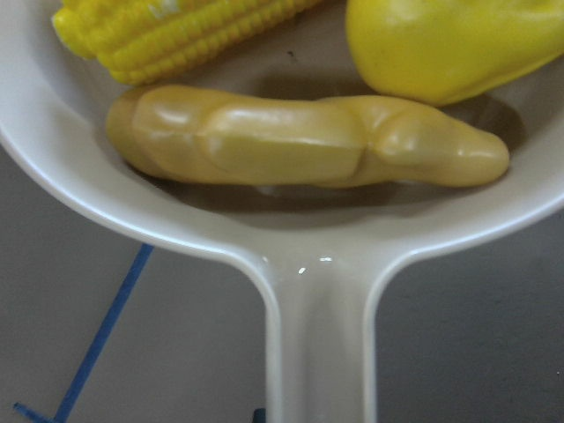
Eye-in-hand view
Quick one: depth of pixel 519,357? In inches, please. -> 14.3 inches.
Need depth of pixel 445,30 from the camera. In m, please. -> 0.122 metres.
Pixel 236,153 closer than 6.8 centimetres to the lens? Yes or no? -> No.
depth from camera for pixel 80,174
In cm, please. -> 12.7 centimetres.
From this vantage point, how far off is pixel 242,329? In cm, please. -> 35.0 centimetres.
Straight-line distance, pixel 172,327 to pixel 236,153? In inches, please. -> 10.4 inches.
